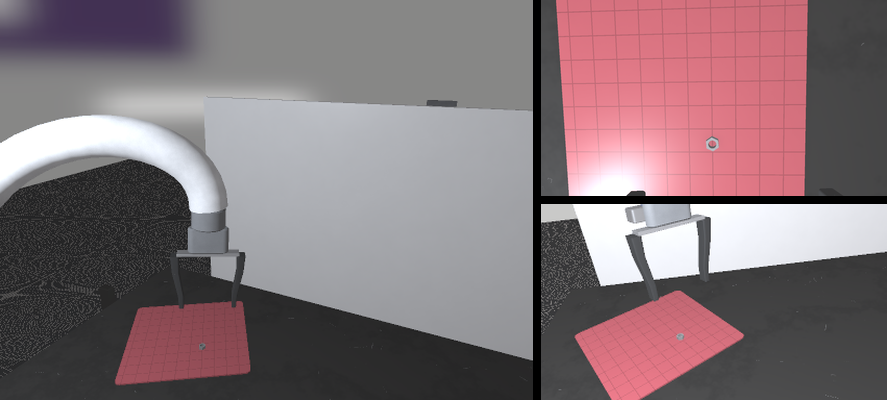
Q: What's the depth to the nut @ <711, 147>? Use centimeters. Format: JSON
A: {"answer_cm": 22.1}
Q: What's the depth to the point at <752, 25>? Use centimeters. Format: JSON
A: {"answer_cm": 21.4}
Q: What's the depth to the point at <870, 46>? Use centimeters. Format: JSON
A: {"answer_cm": 21.4}
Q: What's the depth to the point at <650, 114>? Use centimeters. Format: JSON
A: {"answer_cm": 22.6}
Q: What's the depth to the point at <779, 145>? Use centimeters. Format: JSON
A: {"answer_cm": 22.2}
